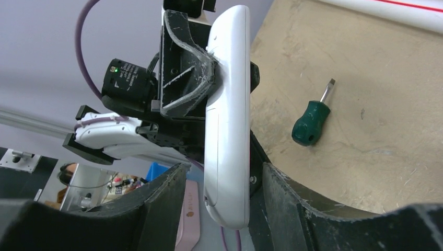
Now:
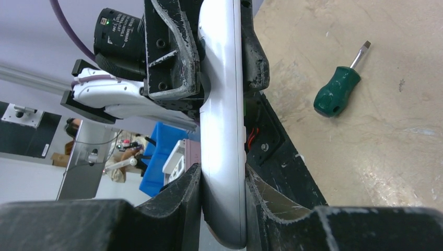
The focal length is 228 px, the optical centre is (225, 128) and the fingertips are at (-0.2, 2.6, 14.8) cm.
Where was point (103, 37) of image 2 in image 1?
[111, 82]
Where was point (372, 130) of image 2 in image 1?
[344, 155]
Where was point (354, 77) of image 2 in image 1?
[324, 109]
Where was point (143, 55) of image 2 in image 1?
[144, 96]
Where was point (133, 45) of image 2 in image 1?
[137, 89]
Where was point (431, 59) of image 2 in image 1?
[382, 91]
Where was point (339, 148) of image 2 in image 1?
[318, 174]
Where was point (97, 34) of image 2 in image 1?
[106, 79]
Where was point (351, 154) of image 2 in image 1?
[328, 178]
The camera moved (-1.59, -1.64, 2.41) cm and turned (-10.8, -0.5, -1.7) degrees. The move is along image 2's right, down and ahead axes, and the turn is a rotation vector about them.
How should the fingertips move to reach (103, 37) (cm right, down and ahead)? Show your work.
Same point in image 1: (111, 82)
Lens distortion: small
With the camera's turn undone = (111, 82) rotated by (10.8, 0.5, 1.7) degrees = (109, 32)
Parallax in x = 109 - 103 = 6 px, too small to triangulate
Estimated depth ≈ 22.2 cm
Right of the camera ≈ -12.1 cm
Down from the camera ≈ -9.0 cm
Offset = (right, down, depth) - fingertips = (-12.1, -9.0, 22.2) - (-0.2, 2.6, 14.8) = (-11.9, -11.6, 7.4) cm
Is that point where the fingertips would close? no
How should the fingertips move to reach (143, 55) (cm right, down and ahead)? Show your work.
Same point in image 1: (144, 96)
Lens distortion: small
With the camera's turn undone = (144, 96) rotated by (10.8, 0.5, 1.7) degrees = (144, 48)
Parallax in y = 48 - 55 = -7 px, too small to triangulate
Estimated depth ≈ 23.3 cm
Right of the camera ≈ -8.5 cm
Down from the camera ≈ -7.6 cm
Offset = (right, down, depth) - fingertips = (-8.5, -7.6, 23.3) - (-0.2, 2.6, 14.8) = (-8.3, -10.2, 8.5) cm
Is that point where the fingertips would close? no
